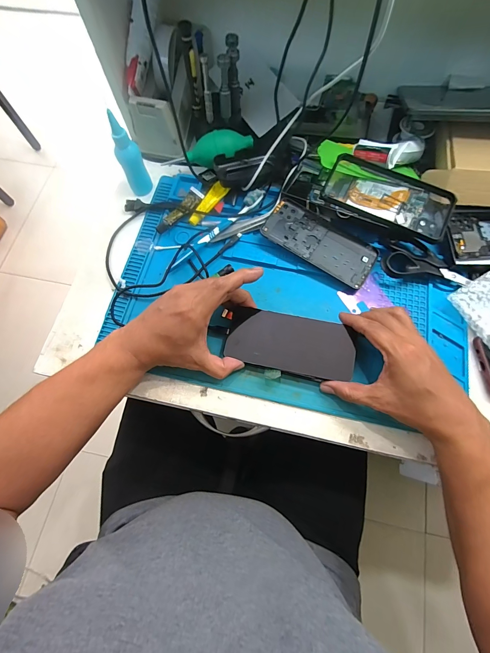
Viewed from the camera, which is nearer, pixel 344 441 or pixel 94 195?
pixel 344 441

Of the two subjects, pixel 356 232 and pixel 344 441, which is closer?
pixel 344 441

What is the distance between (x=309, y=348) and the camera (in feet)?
1.481

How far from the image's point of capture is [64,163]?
1564 millimetres

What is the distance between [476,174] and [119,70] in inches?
20.07

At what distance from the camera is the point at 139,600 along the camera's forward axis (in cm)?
24.0

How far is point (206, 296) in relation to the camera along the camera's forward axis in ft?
1.048

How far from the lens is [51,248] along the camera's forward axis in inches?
62.28

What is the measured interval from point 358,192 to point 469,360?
0.889ft

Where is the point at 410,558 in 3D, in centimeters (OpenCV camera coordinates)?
(48.2, 67.5, 86.5)

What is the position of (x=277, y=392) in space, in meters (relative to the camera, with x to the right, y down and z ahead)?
(0.042, 0.084, 0.375)

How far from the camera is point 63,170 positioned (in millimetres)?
1563

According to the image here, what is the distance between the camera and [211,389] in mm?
381

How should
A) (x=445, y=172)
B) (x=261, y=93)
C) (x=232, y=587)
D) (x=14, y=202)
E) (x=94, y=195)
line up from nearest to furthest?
(x=232, y=587), (x=445, y=172), (x=261, y=93), (x=14, y=202), (x=94, y=195)

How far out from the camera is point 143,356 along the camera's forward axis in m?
0.334

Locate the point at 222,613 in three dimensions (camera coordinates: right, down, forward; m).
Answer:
(-0.018, 0.229, 0.237)

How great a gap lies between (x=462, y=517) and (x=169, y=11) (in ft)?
2.501

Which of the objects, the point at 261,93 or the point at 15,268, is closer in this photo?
the point at 261,93

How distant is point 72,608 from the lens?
0.747 feet

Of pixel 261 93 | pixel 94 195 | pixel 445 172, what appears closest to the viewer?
pixel 445 172

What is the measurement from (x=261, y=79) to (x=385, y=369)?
0.504 metres

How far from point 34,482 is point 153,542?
14.3 centimetres

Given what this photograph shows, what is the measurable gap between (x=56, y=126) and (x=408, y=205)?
1873mm
